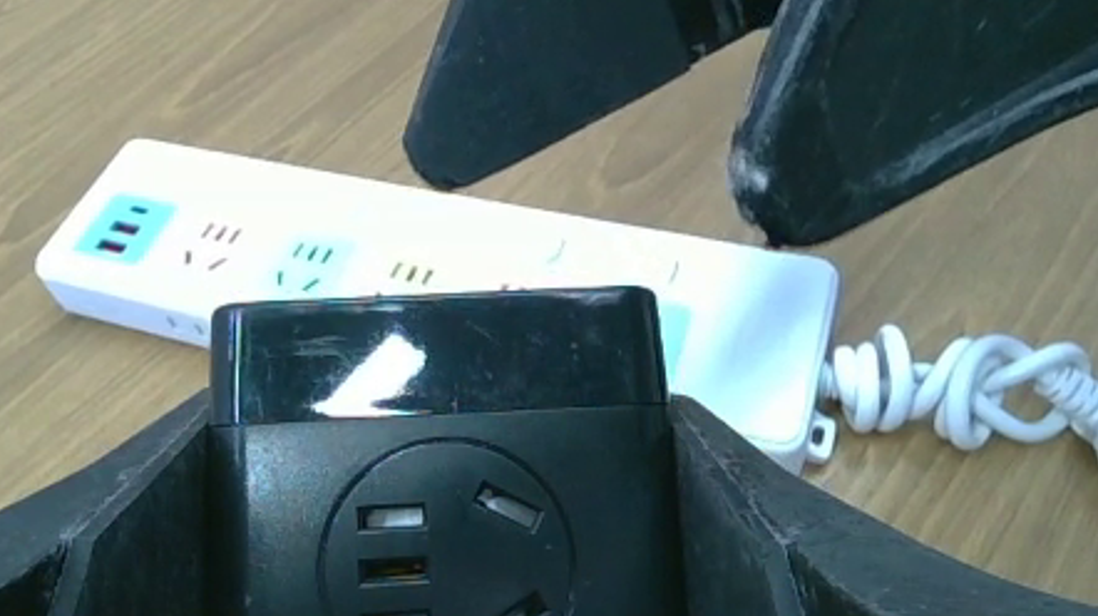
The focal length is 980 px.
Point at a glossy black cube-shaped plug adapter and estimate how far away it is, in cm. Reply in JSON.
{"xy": [445, 594], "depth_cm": 11.6}
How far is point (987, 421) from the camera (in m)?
0.298
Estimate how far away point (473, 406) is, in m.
0.122
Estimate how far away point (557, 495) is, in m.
0.120
